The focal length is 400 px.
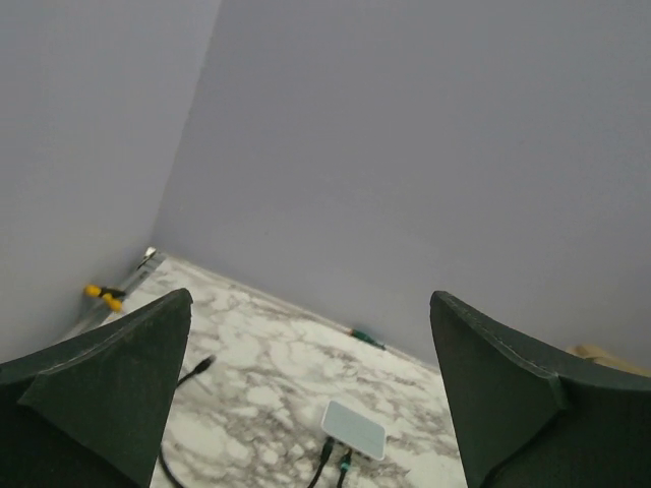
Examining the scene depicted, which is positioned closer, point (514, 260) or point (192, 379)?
point (192, 379)

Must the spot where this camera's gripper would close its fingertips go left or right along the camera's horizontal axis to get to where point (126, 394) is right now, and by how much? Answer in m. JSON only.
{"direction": "left", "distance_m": 0.045}

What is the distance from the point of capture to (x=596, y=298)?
2.710 feet

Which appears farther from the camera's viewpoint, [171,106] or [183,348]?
[171,106]

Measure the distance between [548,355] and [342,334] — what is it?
0.774m

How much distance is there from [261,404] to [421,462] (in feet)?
0.901

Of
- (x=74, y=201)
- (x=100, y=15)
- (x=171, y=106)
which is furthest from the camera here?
(x=171, y=106)

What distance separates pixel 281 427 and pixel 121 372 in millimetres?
523

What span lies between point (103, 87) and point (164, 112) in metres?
0.190

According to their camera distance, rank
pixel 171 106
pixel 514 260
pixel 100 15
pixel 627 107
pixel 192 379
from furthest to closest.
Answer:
1. pixel 514 260
2. pixel 627 107
3. pixel 171 106
4. pixel 192 379
5. pixel 100 15

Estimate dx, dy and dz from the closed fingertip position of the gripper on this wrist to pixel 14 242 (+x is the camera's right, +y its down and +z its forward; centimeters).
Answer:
(-30.6, -2.5, 24.3)

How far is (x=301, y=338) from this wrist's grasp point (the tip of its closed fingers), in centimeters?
64.5

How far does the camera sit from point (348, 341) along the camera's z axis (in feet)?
2.737

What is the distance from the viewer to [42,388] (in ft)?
0.232

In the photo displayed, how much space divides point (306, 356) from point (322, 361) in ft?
0.110

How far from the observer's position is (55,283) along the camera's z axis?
50.2 centimetres

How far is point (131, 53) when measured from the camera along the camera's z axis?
0.456m

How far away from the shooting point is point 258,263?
83.6 cm

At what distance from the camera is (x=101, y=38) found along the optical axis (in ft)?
1.286

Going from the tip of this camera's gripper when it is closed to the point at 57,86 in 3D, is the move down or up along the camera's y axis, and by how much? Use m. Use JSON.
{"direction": "up", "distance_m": 0.167}

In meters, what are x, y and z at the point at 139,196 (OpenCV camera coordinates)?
(-0.315, -0.087, 0.662)

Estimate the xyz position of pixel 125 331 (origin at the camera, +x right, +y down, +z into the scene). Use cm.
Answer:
(-5.2, 2.1, 10.1)

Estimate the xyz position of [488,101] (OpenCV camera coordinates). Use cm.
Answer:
(27.4, -25.3, 67.9)

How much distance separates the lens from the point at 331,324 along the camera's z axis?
2.816ft

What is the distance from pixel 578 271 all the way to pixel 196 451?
0.768 metres

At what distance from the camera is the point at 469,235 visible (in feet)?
2.572

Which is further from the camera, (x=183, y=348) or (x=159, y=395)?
(x=183, y=348)
